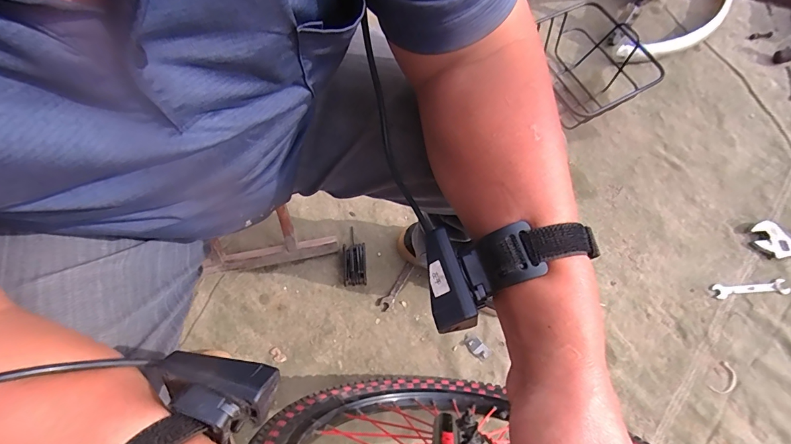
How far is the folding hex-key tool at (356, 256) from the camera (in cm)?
78.2
